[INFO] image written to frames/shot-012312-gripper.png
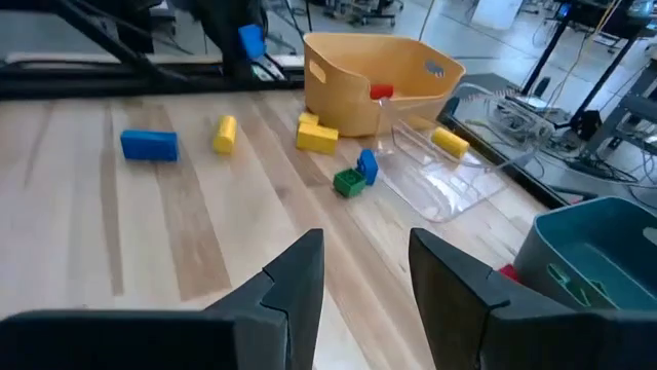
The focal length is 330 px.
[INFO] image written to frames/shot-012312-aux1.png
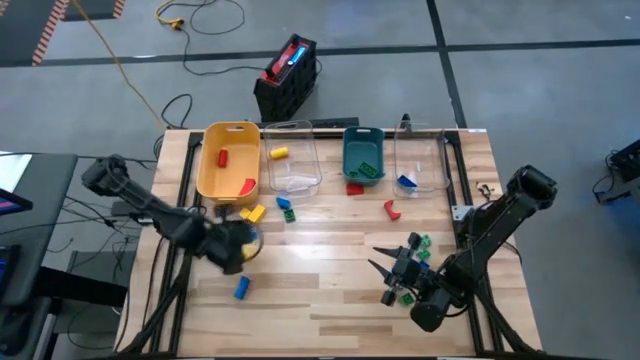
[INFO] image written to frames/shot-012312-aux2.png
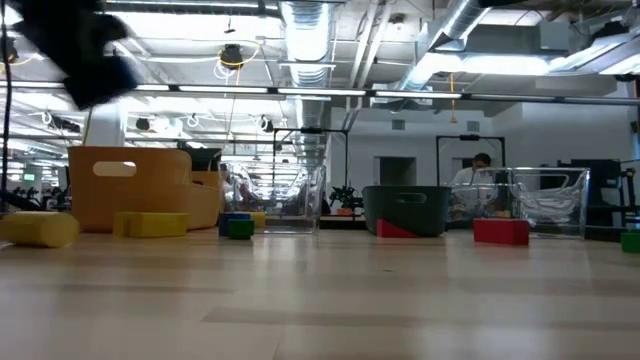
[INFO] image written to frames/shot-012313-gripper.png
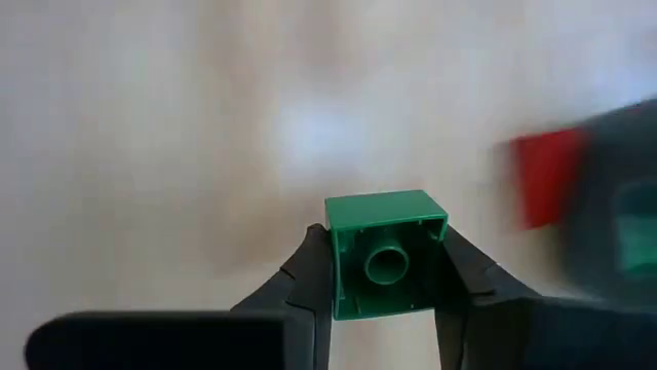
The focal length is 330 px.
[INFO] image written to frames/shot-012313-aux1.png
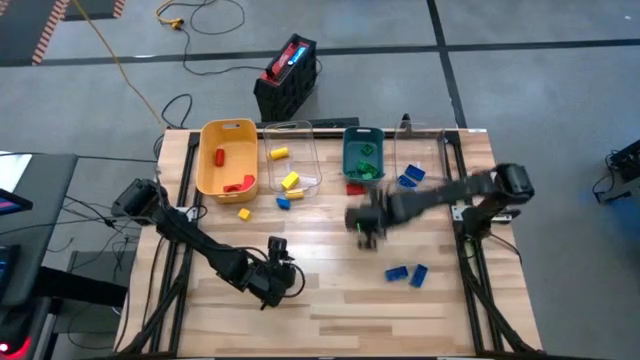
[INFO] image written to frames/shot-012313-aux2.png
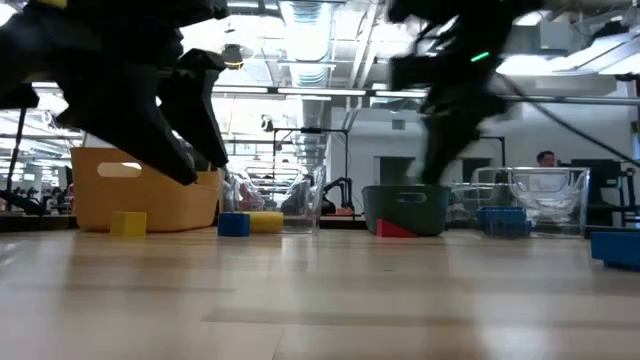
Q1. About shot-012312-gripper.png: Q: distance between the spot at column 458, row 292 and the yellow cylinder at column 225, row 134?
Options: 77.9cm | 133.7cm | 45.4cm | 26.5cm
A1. 45.4cm

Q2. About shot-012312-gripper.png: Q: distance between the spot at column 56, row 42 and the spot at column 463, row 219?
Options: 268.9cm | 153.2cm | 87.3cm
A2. 87.3cm

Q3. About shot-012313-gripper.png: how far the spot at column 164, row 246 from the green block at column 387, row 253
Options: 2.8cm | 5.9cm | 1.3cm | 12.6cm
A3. 12.6cm

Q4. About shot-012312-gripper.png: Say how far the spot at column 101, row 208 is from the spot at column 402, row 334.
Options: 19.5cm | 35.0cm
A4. 35.0cm

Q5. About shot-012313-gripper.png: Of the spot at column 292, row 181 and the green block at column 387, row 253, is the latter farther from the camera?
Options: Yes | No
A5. No

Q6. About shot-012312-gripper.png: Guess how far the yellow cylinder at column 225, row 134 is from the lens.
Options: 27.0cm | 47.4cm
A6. 47.4cm

